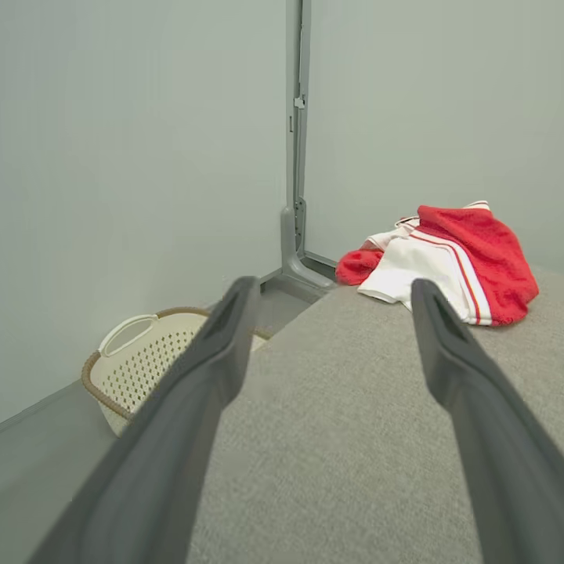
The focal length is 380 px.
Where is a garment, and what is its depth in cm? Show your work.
Position in the image: (453, 247)
Edge pixels: (373, 235), (534, 277)
Span in the image = √((534 - 373)² + (277 - 235)²) = 166 px
Physical span ≈ 19.4 cm
Depth = focal length × physical span / span in the image = 380 × 19.4 / 166 = 44.4 cm
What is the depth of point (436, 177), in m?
0.84
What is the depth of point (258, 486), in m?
0.24
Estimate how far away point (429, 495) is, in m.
0.23
